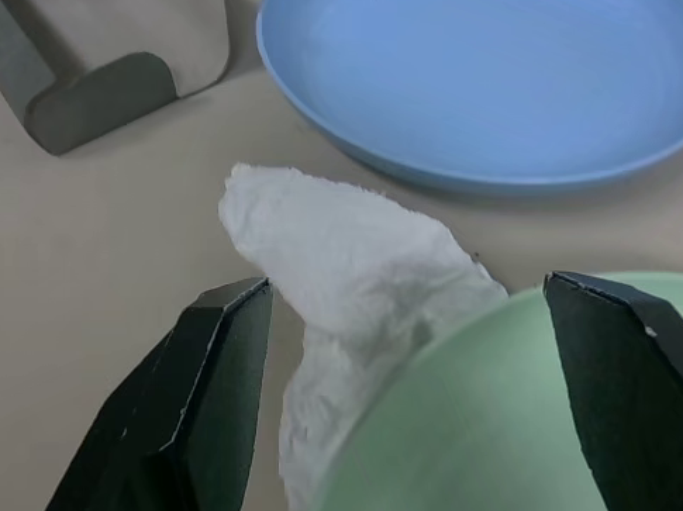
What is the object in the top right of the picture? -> It is a round blue plate or shallow dish.
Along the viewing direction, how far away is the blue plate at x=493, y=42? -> Roughly 25 cm
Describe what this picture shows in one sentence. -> Two dark gripper fingers reach over a pale surface holding a crumpled white tissue, a blue plate, a light green round dish and part of a grey metallic-looking object.
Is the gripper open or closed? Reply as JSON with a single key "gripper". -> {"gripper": "open"}
